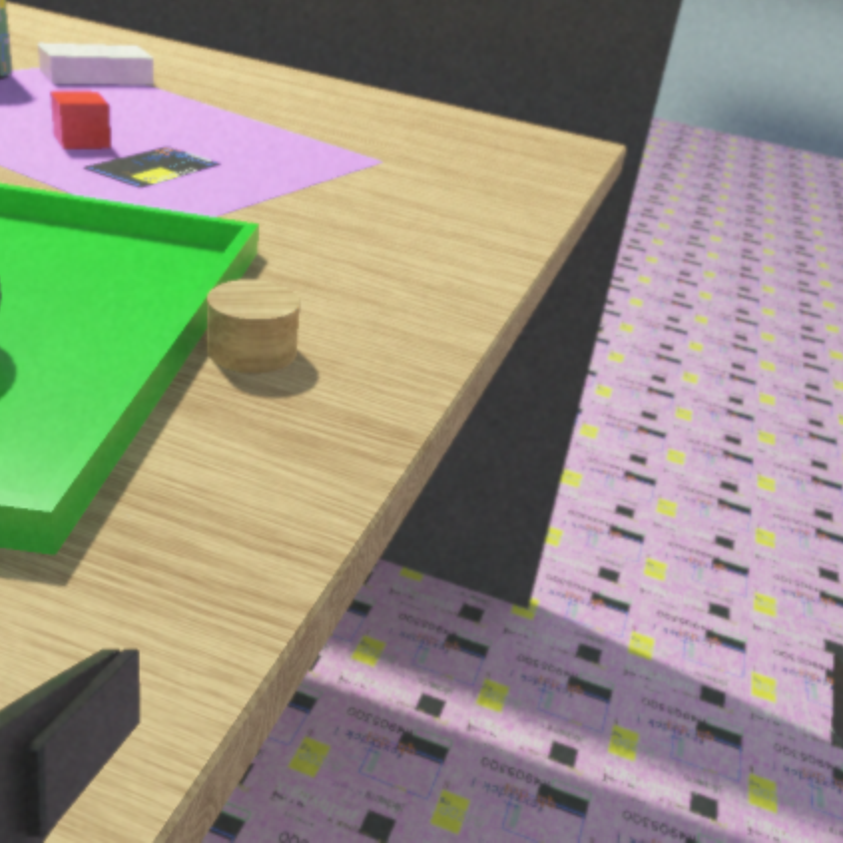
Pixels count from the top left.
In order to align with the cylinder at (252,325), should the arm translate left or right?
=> Left
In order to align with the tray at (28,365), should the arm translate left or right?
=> Left
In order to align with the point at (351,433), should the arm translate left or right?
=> Left
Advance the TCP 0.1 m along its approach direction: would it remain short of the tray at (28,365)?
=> Yes
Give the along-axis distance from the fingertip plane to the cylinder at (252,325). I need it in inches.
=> Around 11 in
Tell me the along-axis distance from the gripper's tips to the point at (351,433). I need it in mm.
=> Around 261 mm
